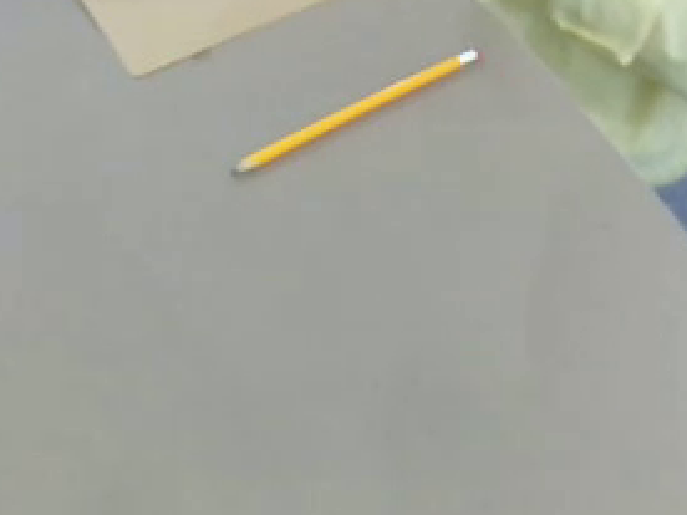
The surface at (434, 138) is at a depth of 54.1 centimetres.
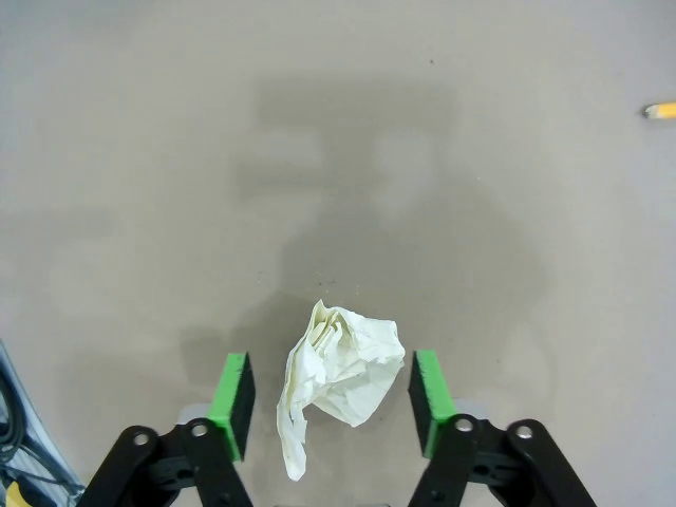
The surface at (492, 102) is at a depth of 13.8 centimetres.
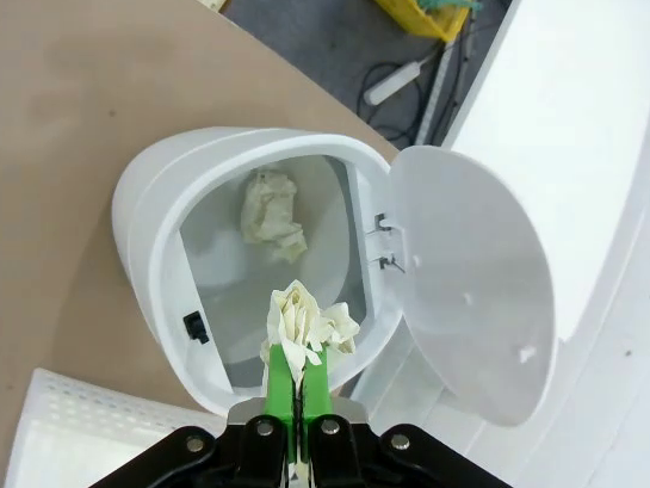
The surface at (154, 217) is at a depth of 16.0 centimetres.
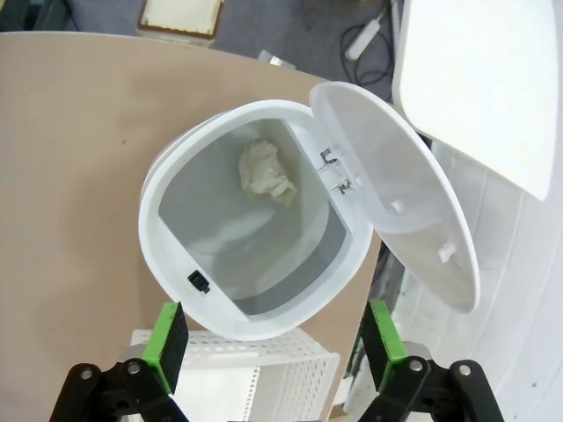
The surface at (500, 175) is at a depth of 48.5 centimetres.
